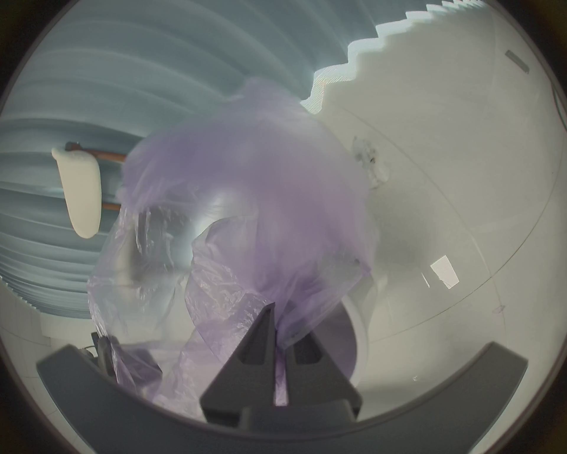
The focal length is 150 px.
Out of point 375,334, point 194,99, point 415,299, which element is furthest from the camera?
point 194,99

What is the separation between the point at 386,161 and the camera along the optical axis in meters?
0.318

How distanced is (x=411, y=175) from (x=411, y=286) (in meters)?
0.251

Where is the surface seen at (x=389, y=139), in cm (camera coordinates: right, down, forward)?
(27.2, -22.4, 31.1)

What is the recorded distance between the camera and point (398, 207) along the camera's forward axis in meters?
0.297

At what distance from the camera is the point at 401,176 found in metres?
0.294

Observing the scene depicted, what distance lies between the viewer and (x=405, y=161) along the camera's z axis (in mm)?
288

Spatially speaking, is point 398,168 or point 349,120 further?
point 349,120

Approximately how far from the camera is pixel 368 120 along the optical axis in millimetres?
346

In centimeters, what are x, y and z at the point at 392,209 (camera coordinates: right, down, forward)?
(25.1, -4.1, 30.7)

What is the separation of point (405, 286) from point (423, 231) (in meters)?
0.126

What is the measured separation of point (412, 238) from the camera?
10.76 inches

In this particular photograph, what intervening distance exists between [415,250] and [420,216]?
7.5cm

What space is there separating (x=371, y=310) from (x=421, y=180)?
0.323 meters

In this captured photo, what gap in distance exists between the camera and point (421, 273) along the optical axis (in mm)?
250

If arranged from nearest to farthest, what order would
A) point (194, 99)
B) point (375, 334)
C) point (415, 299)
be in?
point (415, 299) < point (375, 334) < point (194, 99)

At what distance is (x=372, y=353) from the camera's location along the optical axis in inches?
11.02

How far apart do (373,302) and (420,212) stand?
23.1cm

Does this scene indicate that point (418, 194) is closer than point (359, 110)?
Yes

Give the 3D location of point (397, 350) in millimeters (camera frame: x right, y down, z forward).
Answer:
(268, 291, 245)

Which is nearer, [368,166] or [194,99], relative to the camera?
[368,166]

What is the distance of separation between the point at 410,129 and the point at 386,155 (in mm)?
100

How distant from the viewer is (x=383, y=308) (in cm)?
29.1
